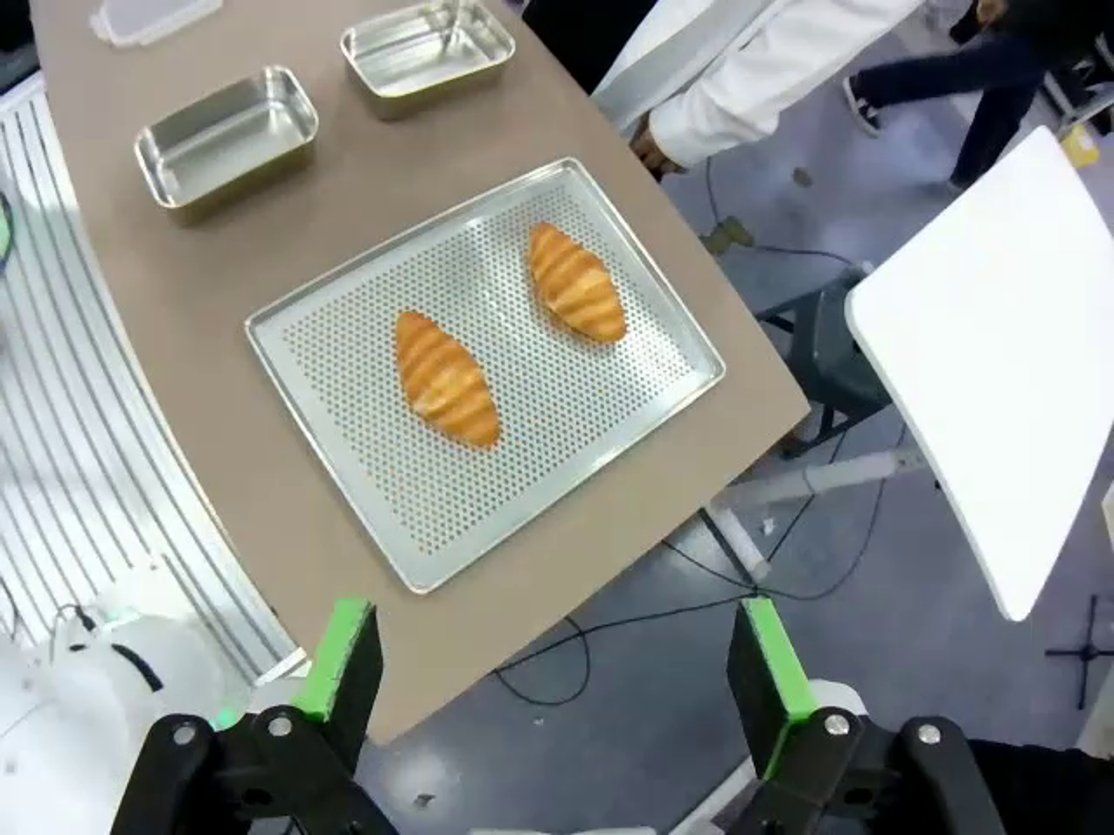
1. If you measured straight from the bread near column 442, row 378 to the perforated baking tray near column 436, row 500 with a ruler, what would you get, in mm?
roughly 113 millimetres
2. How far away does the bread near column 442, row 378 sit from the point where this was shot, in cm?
roughly 54.9 centimetres
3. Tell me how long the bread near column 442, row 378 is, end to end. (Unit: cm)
roughly 12.9 centimetres
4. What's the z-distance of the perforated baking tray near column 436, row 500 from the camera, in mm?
roughly 572 millimetres
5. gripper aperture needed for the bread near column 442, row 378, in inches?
roughly 2.8 inches
